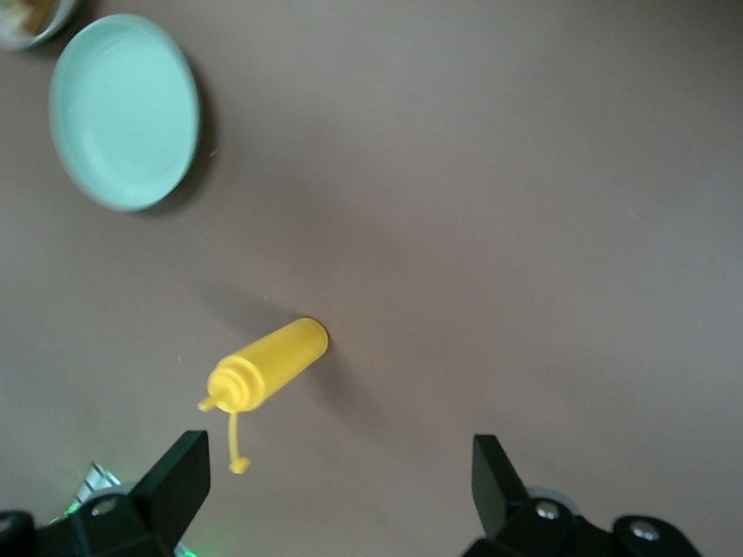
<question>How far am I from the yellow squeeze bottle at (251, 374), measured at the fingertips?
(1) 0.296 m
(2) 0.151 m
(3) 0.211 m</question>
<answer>(3) 0.211 m</answer>
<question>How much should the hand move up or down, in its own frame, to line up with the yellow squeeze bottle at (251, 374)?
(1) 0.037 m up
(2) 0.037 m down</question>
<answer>(2) 0.037 m down</answer>
